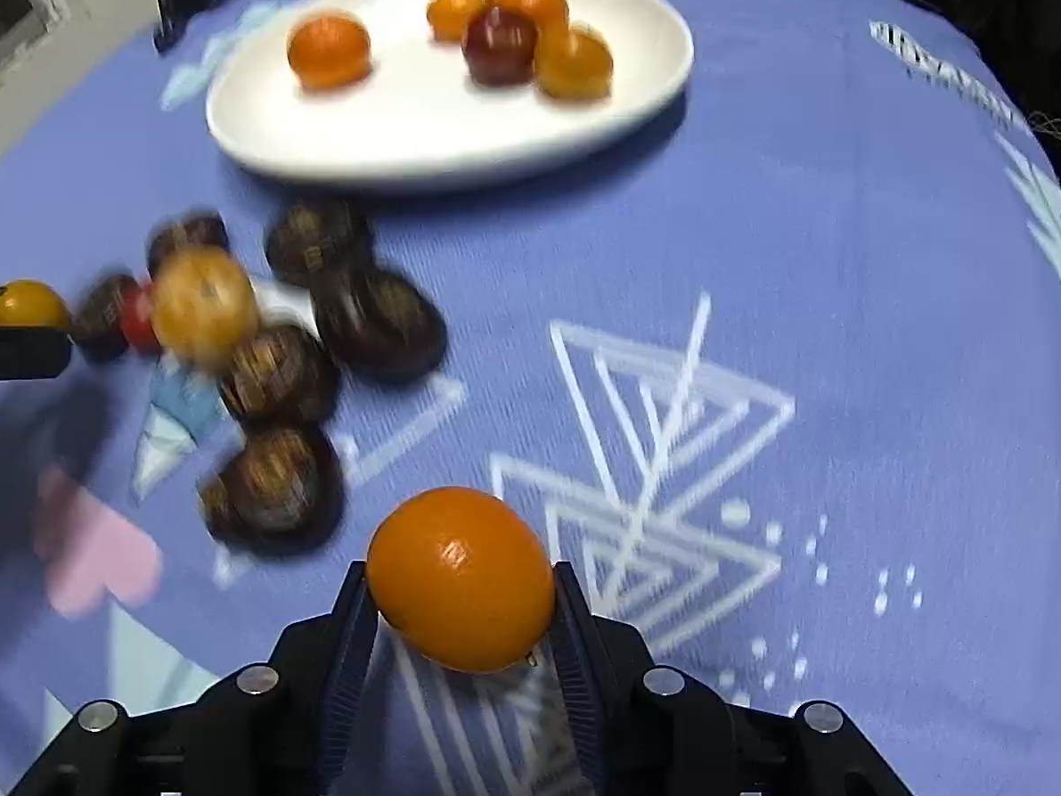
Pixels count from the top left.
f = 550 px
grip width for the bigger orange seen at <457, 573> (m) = 0.04
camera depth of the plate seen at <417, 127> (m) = 0.23
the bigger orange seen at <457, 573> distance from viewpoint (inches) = 4
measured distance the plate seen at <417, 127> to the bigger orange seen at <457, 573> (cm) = 22
